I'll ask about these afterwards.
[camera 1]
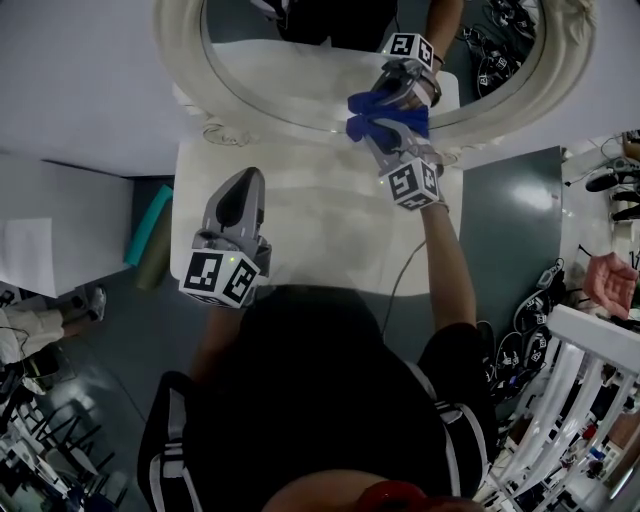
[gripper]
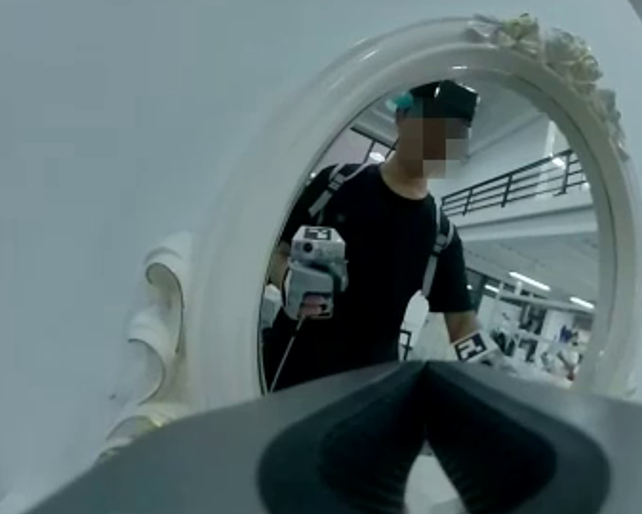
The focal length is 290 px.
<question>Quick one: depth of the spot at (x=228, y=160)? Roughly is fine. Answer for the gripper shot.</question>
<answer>~232 millimeters</answer>
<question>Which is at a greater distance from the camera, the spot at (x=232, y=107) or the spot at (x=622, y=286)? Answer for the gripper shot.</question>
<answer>the spot at (x=622, y=286)</answer>
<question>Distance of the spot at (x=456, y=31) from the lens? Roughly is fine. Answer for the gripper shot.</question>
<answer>~218 millimeters</answer>
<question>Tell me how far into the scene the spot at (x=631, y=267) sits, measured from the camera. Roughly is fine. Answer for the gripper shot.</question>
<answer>~251 millimeters</answer>
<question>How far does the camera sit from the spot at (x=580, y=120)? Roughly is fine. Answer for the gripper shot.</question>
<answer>~255 millimeters</answer>
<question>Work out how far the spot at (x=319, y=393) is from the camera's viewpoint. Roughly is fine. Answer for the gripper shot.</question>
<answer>~90 millimeters</answer>
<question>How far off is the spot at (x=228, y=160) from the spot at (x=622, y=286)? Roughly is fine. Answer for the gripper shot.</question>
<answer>~513 millimeters</answer>
